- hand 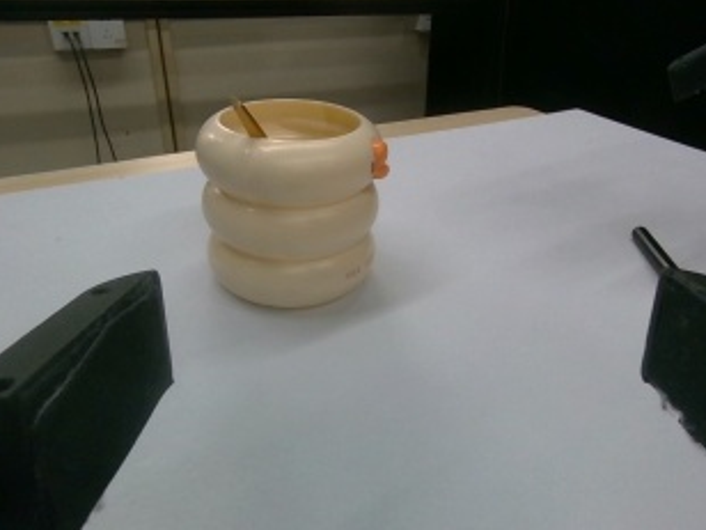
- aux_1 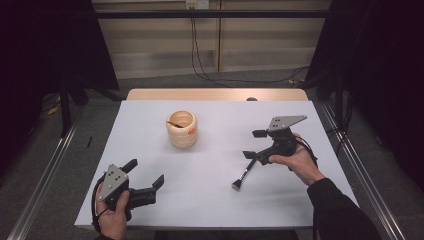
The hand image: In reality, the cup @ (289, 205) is 10 cm wide.
